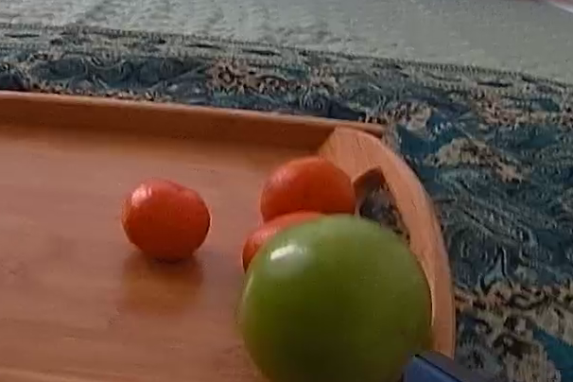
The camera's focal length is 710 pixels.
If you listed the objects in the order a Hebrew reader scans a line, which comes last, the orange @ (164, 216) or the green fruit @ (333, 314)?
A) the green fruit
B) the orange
B
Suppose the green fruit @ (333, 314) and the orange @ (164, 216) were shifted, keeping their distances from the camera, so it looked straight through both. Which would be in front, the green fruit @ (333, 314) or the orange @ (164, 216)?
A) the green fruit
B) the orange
A
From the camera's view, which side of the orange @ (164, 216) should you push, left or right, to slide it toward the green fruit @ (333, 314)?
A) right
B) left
B
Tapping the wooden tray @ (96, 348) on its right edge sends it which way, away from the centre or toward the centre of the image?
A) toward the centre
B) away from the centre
B
